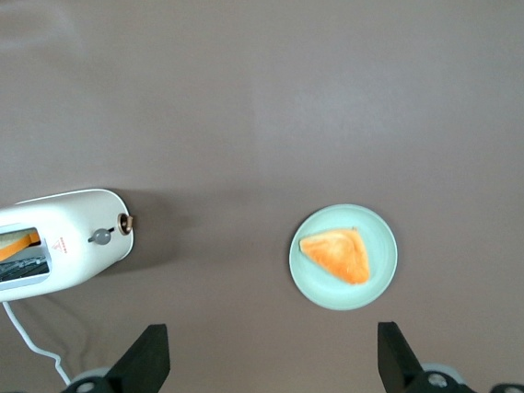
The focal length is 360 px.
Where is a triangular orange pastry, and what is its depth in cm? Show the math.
Location: (336, 249)
Opposite edges: (315, 262), (366, 252)
Size in the image = √((366 − 315)² + (262 − 252)²) = 52 px
Actual size ≈ 9.8 cm
Depth = focal length × actual size / size in the image = 360 × 9.8 / 52 = 67.8 cm
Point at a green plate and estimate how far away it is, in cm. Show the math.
Location: (330, 293)
Opposite edges: (289, 257), (397, 257)
Size in the image = 397 − 289 = 108 px
Actual size ≈ 20.2 cm
Depth = focal length × actual size / size in the image = 360 × 20.2 / 108 = 67.3 cm
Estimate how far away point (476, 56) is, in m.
0.630
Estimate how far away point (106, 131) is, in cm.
62.6
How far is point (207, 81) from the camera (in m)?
0.620
